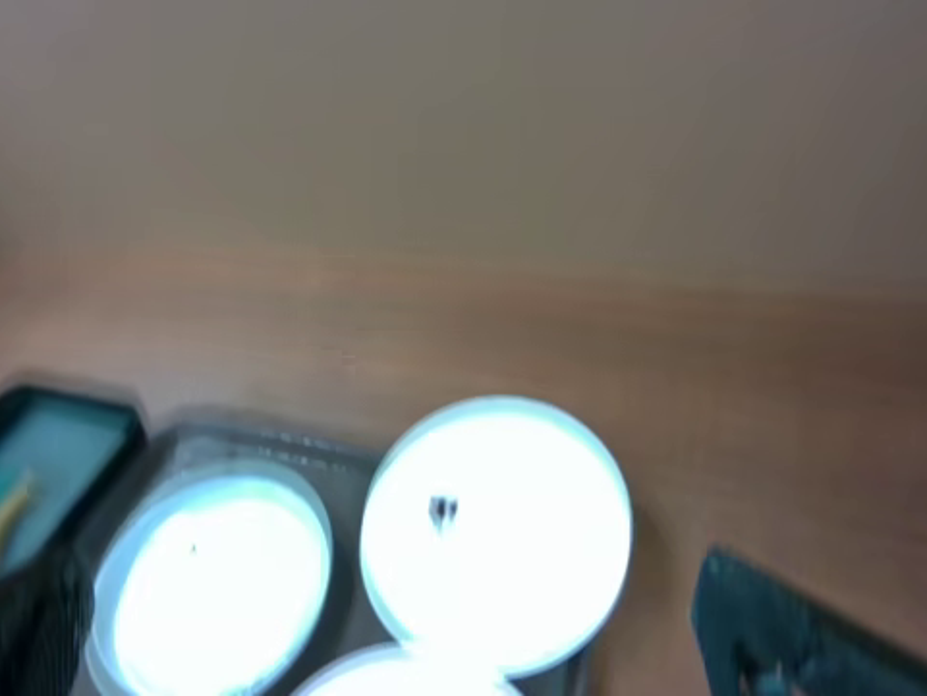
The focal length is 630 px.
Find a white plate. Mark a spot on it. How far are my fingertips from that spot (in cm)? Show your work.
Where the fingertips would meet: pixel (390, 575), depth ≈ 9.5 cm
White plate: pixel (495, 580), depth ≈ 43.2 cm
Ahead = object depth - fingertip depth = 43.2 - 9.5 = 33.7 cm
Right of the fingertips ≈ 7.2 cm
Down from the fingertips ≈ 12.8 cm
Straight-line distance = sqrt(ahead^2 + right^2 + down^2) = sqrt(33.7^2 + 7.2^2 + 12.8^2) = 36.8 cm
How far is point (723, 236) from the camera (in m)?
0.566
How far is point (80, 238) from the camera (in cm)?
88.1
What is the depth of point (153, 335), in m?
0.717
